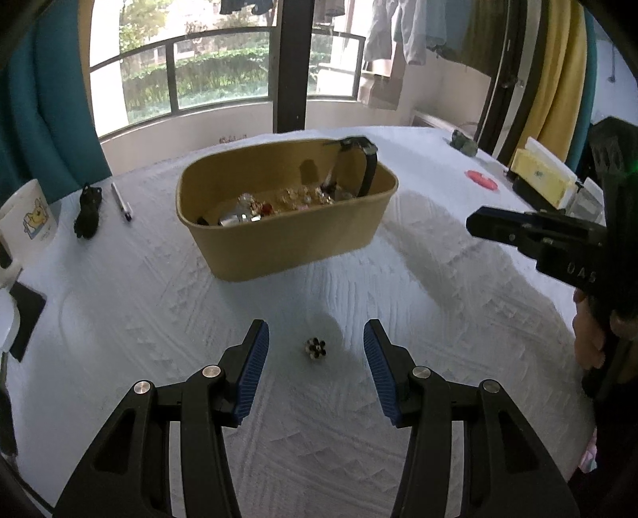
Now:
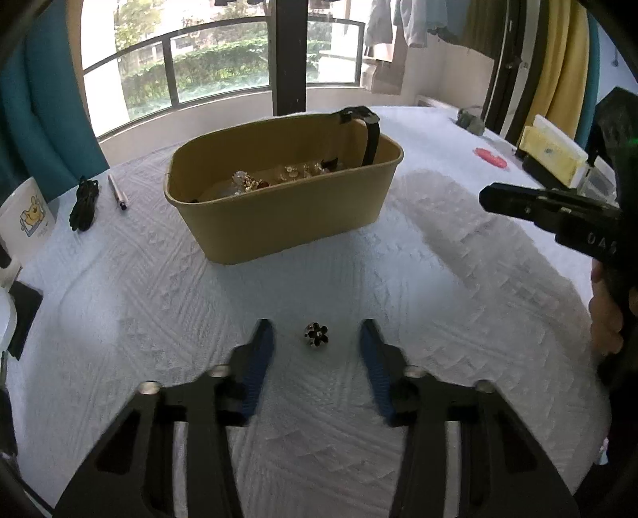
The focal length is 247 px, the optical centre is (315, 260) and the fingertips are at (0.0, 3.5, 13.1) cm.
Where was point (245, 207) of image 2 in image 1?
[254, 233]
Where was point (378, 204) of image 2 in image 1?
[372, 229]
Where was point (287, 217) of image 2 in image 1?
[290, 241]
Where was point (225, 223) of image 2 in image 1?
[233, 245]
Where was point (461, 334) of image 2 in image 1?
[445, 349]
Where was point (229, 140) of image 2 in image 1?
[234, 161]
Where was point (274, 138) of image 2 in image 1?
[277, 162]
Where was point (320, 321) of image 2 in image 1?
[319, 336]
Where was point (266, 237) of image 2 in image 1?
[270, 258]
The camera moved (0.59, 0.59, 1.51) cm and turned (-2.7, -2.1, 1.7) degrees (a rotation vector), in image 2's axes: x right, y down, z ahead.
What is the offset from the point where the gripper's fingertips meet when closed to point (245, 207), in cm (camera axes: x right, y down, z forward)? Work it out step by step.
Match in image 1: (254, 233)
Lens distortion: too large to triangulate
Depth ≈ 12.2 cm
Right of the camera ≈ -3.6 cm
Down from the camera ≈ -2.7 cm
Offset = (right, down, depth) − fingertips = (-3.6, -2.7, 12.2) − (0.0, 3.5, 13.1) = (-3.6, -6.2, -0.9) cm
Would closing now pinch that exact spot? no
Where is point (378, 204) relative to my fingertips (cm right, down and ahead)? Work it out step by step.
Match in image 1: (372, 229)
Lens distortion: too large to triangulate
Depth ≈ 17.0 cm
Right of the camera ≈ 4.5 cm
Down from the camera ≈ -4.1 cm
Offset = (right, down, depth) − fingertips = (4.5, -4.1, 17.0) − (0.0, 3.5, 13.1) = (4.5, -7.6, 3.9) cm
Would closing now pinch that exact spot? no
